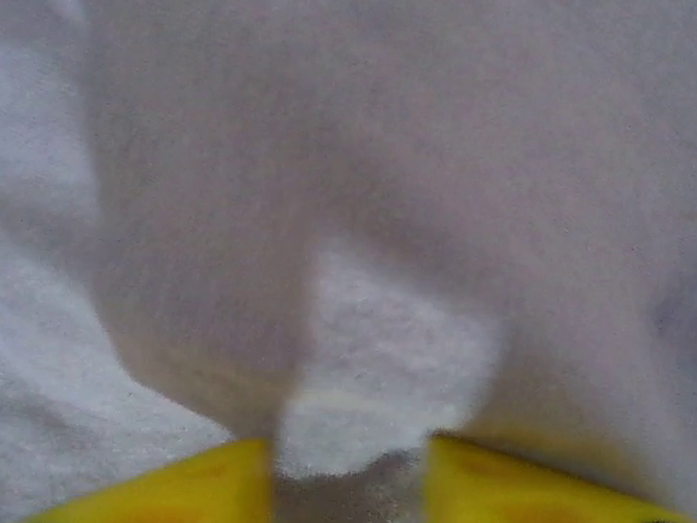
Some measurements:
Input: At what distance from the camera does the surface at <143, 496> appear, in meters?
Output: approximately 0.072 m
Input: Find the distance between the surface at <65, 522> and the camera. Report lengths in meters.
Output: approximately 0.065 m
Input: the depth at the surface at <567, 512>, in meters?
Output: approximately 0.069 m
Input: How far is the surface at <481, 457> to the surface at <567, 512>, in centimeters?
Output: approximately 1.5 cm
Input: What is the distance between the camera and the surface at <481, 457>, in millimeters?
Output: approximately 82 mm
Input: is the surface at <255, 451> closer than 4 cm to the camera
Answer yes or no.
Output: no
